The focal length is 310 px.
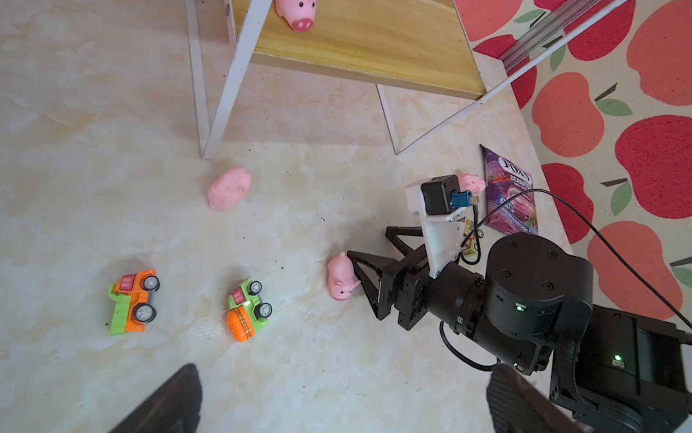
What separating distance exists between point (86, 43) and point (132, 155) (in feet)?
0.403

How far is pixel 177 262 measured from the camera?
30.6cm

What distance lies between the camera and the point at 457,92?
1.135 ft

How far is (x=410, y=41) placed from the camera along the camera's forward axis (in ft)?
1.046

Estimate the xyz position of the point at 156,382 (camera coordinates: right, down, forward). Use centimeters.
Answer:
(-16.0, 13.1, 27.4)

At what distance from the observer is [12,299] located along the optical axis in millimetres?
244

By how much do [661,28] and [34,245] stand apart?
978mm

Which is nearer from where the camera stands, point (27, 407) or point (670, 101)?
point (27, 407)

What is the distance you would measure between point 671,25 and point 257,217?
0.808 meters

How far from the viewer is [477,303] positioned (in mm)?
302

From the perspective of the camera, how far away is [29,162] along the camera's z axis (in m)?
0.269

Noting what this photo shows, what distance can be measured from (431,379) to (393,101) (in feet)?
1.304

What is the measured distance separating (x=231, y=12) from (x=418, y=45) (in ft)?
0.643

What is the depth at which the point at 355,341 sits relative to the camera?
375 millimetres

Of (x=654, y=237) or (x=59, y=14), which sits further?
(x=654, y=237)

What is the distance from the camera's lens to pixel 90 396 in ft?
0.826

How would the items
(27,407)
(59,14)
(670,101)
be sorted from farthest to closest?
(670,101) → (59,14) → (27,407)

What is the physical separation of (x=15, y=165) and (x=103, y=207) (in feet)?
0.230

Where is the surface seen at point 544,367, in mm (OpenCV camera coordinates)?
(174, 122, 281)

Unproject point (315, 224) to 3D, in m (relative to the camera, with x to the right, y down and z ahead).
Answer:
(-0.038, 0.008, 0.391)

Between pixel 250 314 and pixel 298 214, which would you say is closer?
pixel 250 314

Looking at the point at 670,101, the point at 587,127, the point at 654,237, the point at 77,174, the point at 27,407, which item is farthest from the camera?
the point at 587,127

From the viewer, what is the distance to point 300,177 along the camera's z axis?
1.304ft
